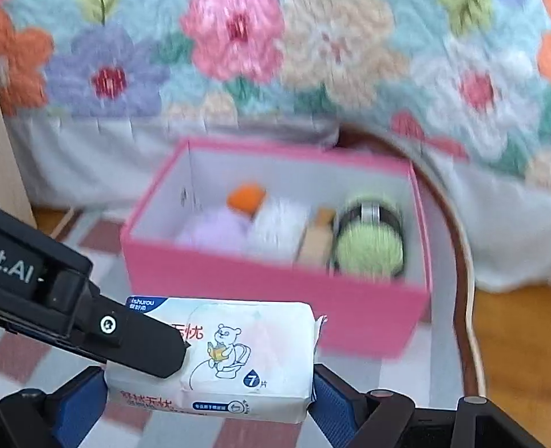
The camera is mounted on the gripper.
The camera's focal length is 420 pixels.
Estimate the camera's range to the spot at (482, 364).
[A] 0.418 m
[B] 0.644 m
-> A
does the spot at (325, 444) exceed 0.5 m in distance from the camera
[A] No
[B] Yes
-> A
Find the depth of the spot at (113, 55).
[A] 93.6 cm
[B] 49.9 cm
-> B
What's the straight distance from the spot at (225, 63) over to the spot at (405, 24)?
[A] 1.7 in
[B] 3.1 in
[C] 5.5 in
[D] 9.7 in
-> D
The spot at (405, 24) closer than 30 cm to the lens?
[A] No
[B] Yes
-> A
